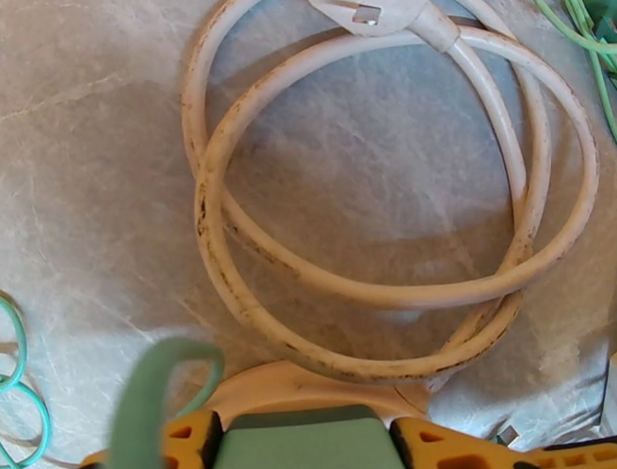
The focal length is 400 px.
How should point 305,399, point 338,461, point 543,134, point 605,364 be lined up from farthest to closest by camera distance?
1. point 605,364
2. point 543,134
3. point 305,399
4. point 338,461

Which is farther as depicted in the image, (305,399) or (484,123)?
(484,123)

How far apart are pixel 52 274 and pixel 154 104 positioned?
0.224 ft

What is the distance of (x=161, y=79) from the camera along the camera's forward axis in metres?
0.111

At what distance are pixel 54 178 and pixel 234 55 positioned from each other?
2.84 inches

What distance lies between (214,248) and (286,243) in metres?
0.026

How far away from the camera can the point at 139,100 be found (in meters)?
0.111

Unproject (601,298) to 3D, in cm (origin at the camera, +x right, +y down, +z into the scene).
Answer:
(13.4, 2.9, 14.1)

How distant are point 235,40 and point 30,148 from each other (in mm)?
79

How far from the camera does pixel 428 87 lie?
120mm

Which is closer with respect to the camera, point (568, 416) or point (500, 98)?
point (500, 98)

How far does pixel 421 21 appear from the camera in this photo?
0.345 feet

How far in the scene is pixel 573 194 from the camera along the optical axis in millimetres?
132

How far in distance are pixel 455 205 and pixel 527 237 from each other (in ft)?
0.094

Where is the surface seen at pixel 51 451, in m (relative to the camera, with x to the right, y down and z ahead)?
(-0.113, 0.096, 0.124)

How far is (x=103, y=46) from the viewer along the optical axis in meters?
0.107

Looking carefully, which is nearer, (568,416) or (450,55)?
(450,55)

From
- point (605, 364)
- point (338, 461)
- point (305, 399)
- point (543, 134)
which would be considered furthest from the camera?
point (605, 364)

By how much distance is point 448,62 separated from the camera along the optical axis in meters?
0.119

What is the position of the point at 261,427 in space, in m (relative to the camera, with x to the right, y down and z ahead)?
(-0.011, 0.044, 0.082)

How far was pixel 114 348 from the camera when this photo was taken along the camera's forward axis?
0.121m

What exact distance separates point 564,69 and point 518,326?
0.348 feet

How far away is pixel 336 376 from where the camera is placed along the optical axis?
10.6 cm
